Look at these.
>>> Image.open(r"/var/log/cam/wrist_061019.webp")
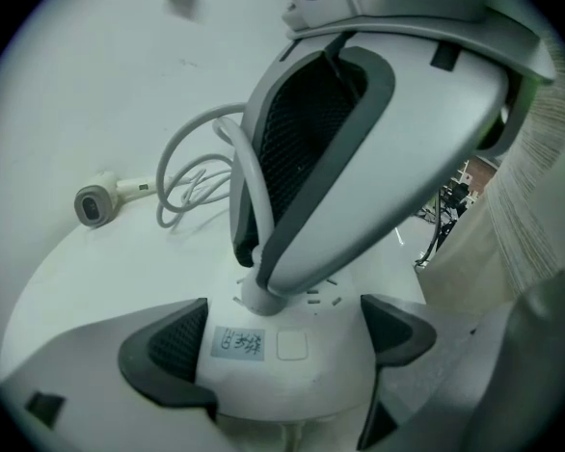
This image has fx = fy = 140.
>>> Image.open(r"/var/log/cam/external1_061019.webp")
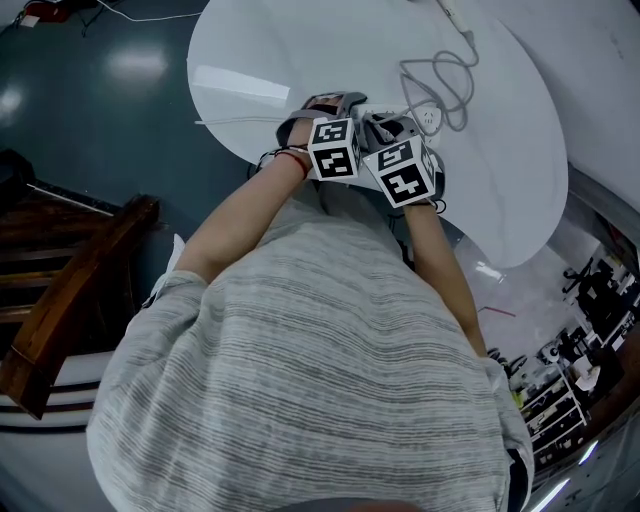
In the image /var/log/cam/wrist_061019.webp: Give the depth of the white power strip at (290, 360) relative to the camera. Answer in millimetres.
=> 49 millimetres
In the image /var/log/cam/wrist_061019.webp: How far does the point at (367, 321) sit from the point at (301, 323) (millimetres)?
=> 36 millimetres
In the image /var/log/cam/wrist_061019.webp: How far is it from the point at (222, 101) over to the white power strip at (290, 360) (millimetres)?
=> 635 millimetres
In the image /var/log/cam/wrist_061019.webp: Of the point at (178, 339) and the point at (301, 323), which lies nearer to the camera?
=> the point at (178, 339)
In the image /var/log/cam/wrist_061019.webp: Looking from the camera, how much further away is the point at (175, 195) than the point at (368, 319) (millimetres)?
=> 184 millimetres
